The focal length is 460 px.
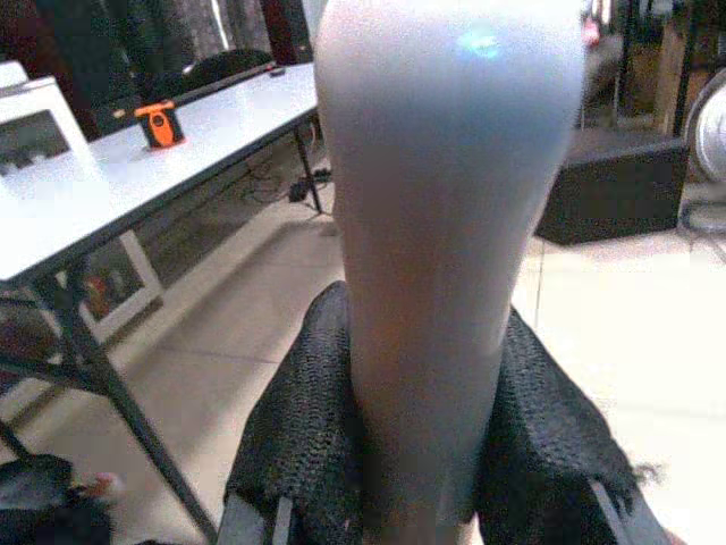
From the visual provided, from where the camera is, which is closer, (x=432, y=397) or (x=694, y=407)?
(x=432, y=397)

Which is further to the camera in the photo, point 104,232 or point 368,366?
point 104,232

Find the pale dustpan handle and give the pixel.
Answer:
(448, 228)

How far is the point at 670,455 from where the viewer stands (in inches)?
32.70

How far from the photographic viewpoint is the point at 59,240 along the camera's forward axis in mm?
576

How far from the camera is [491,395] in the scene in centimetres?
6.1

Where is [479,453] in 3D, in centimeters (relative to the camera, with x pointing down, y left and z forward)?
(2.5, -1.5, 6.3)

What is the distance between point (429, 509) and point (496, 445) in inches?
0.57

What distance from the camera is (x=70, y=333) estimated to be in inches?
23.40

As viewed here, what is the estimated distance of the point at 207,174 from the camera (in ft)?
2.387

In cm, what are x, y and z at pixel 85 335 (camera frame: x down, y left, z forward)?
(8.2, 37.1, 61.0)

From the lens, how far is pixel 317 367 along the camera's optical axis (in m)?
0.064

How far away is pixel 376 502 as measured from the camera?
0.069m

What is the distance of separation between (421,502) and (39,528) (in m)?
1.002

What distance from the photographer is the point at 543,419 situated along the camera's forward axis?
5.8 cm

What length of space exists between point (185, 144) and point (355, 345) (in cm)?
96.3

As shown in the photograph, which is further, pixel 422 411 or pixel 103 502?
pixel 103 502

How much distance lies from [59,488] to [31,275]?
1.914 ft
